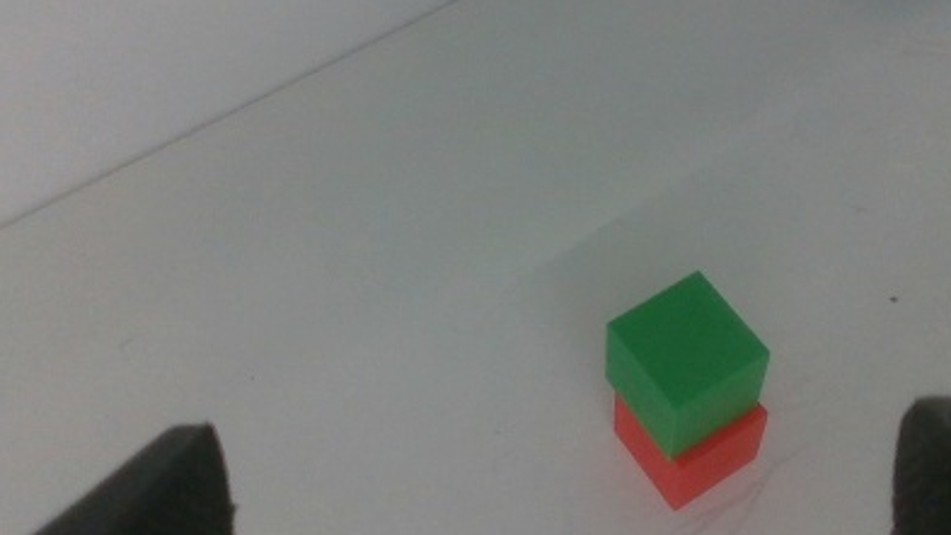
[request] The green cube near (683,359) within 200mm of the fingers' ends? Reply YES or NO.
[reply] NO
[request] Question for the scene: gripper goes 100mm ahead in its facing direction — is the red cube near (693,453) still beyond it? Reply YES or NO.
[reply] YES
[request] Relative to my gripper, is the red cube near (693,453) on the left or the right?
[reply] Right
